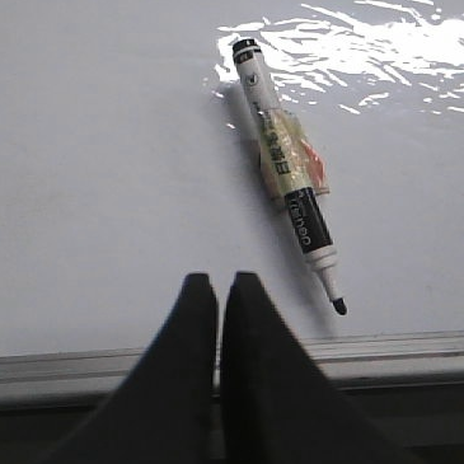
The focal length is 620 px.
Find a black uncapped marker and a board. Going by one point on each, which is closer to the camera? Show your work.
Black uncapped marker: pixel (286, 172), depth: about 28.8 cm
Board: pixel (5, 115), depth: about 31.9 cm
Comparison: 28.8 < 31.9
Answer: black uncapped marker
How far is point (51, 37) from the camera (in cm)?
33.6
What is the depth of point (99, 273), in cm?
29.2
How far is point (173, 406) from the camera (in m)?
0.072
